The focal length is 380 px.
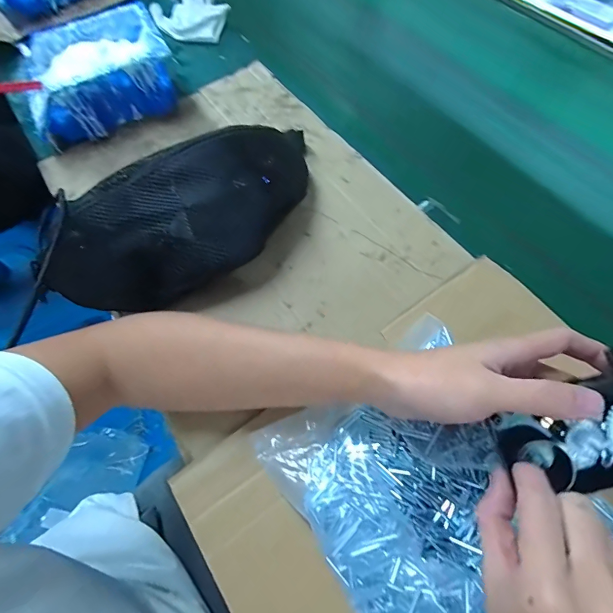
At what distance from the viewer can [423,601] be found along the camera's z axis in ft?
0.832

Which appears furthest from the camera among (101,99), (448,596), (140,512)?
(101,99)

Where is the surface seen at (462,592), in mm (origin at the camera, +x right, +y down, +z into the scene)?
(101, 185, 256)

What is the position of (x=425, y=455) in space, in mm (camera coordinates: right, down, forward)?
(88, 109, 287)

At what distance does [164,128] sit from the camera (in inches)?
19.20

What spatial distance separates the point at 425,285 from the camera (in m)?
0.372

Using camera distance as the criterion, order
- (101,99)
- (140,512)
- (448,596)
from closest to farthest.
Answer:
(448,596) → (140,512) → (101,99)

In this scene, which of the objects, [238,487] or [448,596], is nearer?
[448,596]

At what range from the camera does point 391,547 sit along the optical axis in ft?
0.882

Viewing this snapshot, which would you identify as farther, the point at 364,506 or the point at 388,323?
the point at 388,323

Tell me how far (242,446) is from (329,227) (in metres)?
0.230

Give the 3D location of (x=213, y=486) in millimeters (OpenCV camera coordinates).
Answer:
(-72, 140, 302)

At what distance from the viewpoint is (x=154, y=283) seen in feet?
1.142

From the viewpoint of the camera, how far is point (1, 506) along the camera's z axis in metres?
0.211

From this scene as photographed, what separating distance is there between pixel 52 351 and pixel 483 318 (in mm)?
350

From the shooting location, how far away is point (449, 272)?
37.6 centimetres

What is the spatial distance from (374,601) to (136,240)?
1.074 ft

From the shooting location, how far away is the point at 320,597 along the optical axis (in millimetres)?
299

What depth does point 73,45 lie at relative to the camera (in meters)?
0.459

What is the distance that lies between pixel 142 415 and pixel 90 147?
2.608 feet

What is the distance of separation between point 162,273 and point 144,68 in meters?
0.269

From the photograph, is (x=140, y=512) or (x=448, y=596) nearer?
(x=448, y=596)

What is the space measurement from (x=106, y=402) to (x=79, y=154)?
1.136ft
